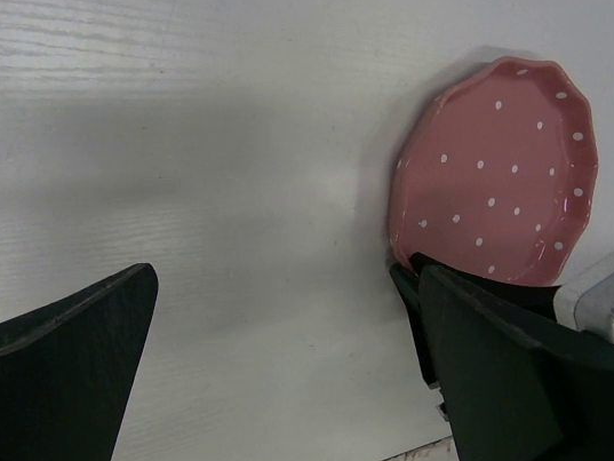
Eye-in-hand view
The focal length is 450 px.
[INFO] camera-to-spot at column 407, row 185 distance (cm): 29.7
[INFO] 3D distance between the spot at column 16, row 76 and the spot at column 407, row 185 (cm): 22.4
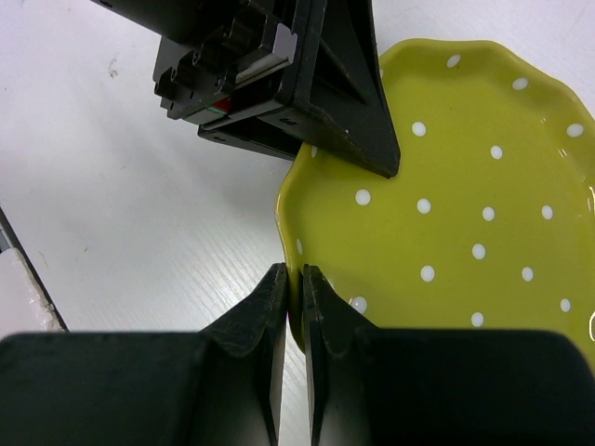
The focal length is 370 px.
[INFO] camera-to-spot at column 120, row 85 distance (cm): 28.7
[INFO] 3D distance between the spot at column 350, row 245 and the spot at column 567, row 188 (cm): 11.2
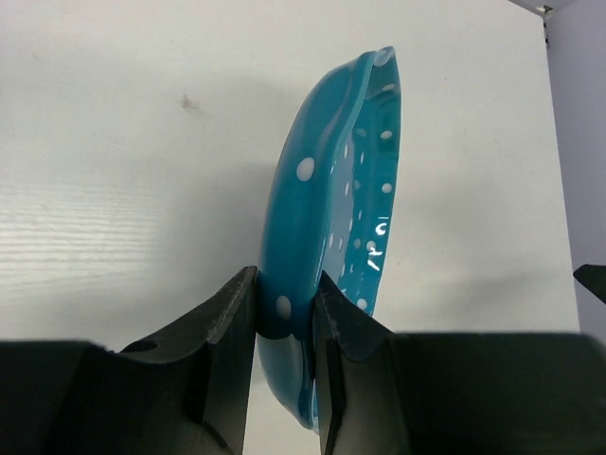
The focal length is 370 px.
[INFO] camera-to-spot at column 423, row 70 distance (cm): 46.9
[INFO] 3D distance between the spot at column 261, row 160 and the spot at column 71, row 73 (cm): 16.1
